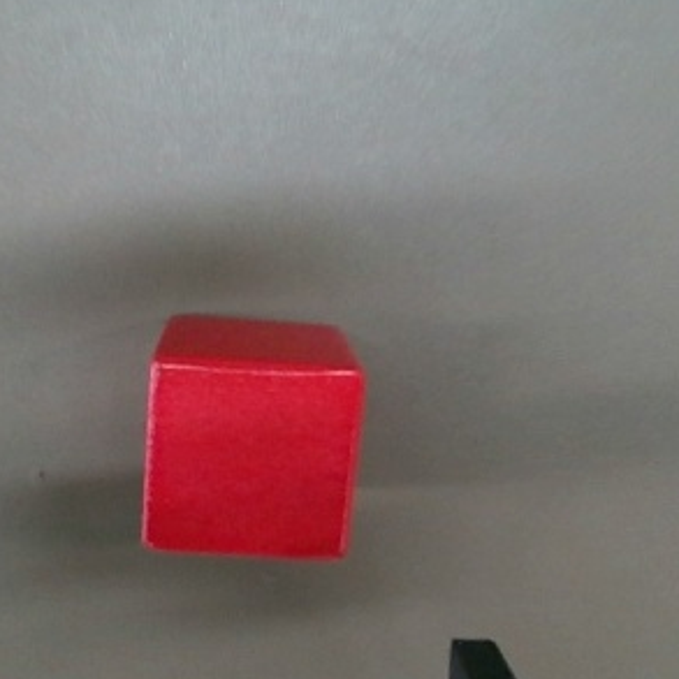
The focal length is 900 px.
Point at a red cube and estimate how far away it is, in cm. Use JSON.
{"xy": [253, 402], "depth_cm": 21.2}
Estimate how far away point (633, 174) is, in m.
0.251
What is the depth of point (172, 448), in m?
0.215
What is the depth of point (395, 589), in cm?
27.6
